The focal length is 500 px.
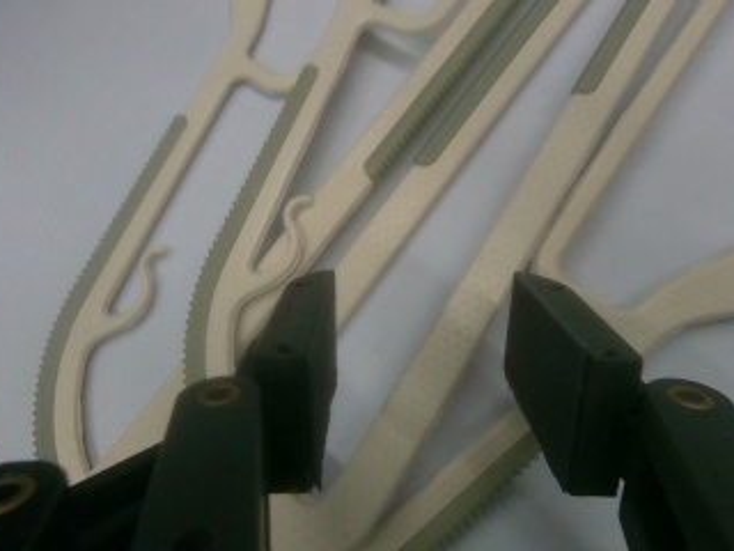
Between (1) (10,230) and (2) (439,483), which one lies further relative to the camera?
(1) (10,230)

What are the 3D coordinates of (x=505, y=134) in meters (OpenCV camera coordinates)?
(0.040, -0.041, 0.144)

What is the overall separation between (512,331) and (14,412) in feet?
0.454

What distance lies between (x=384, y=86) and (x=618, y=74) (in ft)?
0.226

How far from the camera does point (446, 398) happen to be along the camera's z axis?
0.124 m

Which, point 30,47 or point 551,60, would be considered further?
point 30,47

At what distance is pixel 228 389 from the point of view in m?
0.070

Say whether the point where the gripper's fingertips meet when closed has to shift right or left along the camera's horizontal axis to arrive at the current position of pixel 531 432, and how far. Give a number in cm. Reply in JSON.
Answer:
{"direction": "right", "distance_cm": 2.7}

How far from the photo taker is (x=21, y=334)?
0.149 metres

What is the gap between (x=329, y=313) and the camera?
0.092 meters

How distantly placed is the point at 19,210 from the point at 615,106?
0.614ft

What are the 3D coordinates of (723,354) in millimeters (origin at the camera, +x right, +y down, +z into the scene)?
(86, 19, 117)

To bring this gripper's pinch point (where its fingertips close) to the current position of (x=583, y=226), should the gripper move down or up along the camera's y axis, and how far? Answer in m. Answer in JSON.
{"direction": "up", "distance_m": 0.020}

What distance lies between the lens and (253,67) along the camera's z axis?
166mm

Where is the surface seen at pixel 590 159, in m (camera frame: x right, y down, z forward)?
(0.062, -0.032, 0.137)

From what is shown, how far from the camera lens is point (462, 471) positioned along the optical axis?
116mm

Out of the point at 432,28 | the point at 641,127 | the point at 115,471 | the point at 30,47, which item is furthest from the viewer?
the point at 30,47

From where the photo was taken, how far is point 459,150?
144 millimetres

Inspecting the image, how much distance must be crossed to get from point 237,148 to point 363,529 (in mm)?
115

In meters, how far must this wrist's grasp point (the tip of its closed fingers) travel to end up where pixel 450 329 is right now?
0.021

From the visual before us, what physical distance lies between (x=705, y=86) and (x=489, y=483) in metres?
0.125

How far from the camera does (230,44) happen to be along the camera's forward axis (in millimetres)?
170

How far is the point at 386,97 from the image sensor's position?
0.155 metres

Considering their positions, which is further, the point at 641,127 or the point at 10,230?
the point at 10,230

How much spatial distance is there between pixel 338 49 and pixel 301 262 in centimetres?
7.4

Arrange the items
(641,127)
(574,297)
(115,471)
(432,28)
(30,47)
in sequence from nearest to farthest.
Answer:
(115,471)
(574,297)
(641,127)
(432,28)
(30,47)

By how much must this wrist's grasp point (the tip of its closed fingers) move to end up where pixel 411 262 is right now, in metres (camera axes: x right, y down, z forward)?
(0.001, -0.010, 0.025)
